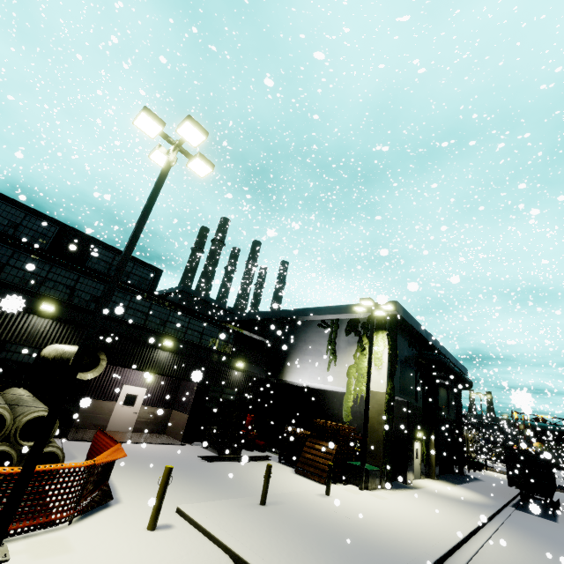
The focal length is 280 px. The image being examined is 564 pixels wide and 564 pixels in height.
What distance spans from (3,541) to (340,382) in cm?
1726

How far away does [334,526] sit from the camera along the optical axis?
350 inches

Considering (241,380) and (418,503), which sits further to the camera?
(241,380)

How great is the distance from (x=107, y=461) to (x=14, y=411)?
162 inches

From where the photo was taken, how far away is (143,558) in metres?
5.70

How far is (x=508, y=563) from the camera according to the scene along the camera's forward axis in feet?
31.2

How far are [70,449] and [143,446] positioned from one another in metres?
3.78

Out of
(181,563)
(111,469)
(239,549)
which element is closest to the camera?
(181,563)

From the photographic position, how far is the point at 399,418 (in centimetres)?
1955

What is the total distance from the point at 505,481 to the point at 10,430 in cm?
4240

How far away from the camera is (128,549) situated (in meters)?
5.88

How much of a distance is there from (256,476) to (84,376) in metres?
8.91

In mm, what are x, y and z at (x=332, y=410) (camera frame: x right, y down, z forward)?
(4211, 10657, 23438)

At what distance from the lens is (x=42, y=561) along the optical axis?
5035 mm

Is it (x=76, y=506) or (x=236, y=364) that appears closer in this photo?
(x=76, y=506)

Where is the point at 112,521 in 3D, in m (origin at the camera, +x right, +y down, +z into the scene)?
(-4.11, 5.80, 6.84)

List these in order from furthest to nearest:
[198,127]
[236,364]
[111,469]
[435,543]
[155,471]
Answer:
[236,364]
[155,471]
[435,543]
[111,469]
[198,127]

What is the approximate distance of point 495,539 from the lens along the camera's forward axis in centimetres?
1168

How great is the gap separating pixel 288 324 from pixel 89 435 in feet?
51.0

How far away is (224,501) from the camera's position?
9023mm

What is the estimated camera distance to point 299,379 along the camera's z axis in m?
22.0

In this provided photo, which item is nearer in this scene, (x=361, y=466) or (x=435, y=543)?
(x=435, y=543)

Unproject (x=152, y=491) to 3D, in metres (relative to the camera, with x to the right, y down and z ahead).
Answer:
(-4.20, 6.76, 9.10)
